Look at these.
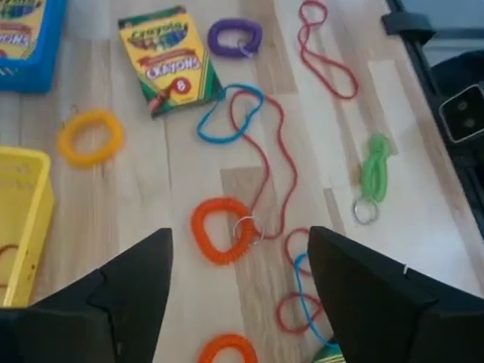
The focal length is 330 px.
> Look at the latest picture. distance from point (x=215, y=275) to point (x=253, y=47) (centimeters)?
22.6 centimetres
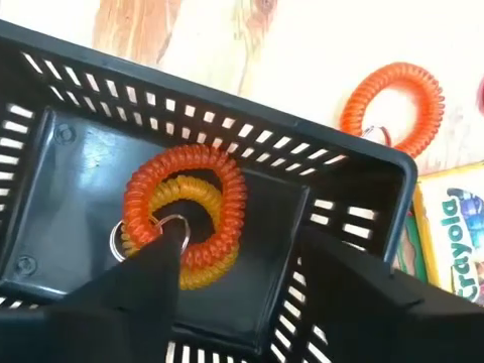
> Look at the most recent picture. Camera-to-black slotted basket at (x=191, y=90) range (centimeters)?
10.2 centimetres
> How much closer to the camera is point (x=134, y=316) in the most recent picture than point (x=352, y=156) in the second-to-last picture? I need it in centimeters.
26.1 centimetres
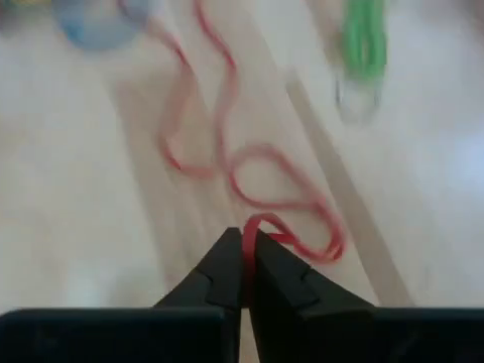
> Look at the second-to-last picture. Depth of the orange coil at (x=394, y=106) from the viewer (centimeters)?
17.1 centimetres
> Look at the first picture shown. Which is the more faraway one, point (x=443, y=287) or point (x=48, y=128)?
point (x=48, y=128)
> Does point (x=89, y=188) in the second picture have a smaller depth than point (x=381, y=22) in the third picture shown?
yep
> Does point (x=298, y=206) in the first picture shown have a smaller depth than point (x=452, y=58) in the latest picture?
nope
